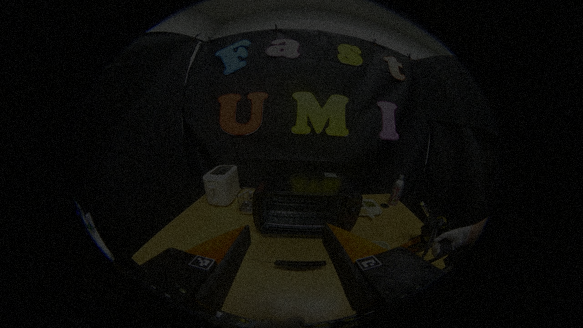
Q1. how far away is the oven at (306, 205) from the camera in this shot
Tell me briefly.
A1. Looks like 57.3 cm.

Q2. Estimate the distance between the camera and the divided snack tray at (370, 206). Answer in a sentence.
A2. The camera is 58.3 cm from the divided snack tray at (370, 206).

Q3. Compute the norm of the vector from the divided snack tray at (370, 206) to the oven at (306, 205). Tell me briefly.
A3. About 30.8 cm, straight-line.

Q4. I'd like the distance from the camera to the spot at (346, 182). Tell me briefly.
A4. Looks like 46.1 cm.

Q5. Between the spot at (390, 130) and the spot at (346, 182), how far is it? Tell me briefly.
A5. Estimated: 57.9 cm.

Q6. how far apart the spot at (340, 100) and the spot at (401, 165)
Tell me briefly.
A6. About 62.2 cm apart.

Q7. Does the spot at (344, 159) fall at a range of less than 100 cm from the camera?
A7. yes

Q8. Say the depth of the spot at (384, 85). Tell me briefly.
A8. It's roughly 65.7 cm from the lens.

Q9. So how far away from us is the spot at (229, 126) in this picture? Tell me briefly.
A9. Looks like 73.9 cm.

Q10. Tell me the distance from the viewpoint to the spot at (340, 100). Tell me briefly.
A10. Estimated at 70.5 cm.

